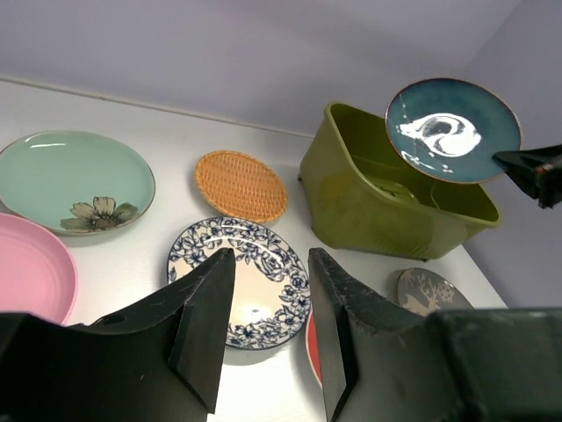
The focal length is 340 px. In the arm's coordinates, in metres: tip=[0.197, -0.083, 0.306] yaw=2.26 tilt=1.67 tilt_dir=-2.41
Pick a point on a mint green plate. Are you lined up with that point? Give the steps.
Mint green plate: pixel (73, 182)
Where the gripper would land if lowered straight down: below the image
Offset right in the image ≈ -0.180 m
Offset up in the image ≈ 0.277 m
Image right, in the arm's axes = (cos(yaw), sin(yaw)) = (cos(2.26), sin(2.26)) = (-0.636, 0.772)
Image up, in the arm's axes = (-sin(yaw), cos(yaw)) = (-0.772, -0.636)
Move = offset right × image right + offset up × image up = -0.180 × (-0.636, 0.772) + 0.277 × (-0.772, -0.636) = (-0.099, -0.315) m
Target = tip + move = (0.197, -0.083) + (-0.099, -0.315) = (0.098, -0.398) m
Length of the move = √((-0.099)² + (-0.315)²) = 0.330 m
Lined up (within 0.02 m)? 0.330 ≥ 0.02, so no
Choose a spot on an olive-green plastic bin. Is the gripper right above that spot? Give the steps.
Olive-green plastic bin: pixel (371, 202)
Where the gripper would land if lowered straight down: below the image
Offset right in the image ≈ 0.236 m
Offset up in the image ≈ 0.301 m
Image right, in the arm's axes = (cos(yaw), sin(yaw)) = (cos(2.26), sin(2.26)) = (-0.636, 0.772)
Image up, in the arm's axes = (-sin(yaw), cos(yaw)) = (-0.772, -0.636)
Move = offset right × image right + offset up × image up = 0.236 × (-0.636, 0.772) + 0.301 × (-0.772, -0.636) = (-0.382, -0.009) m
Target = tip + move = (0.197, -0.083) + (-0.382, -0.009) = (-0.185, -0.092) m
Length of the move = √((-0.382)² + (-0.009)²) = 0.382 m
Lined up (within 0.02 m)? 0.382 ≥ 0.02, so no
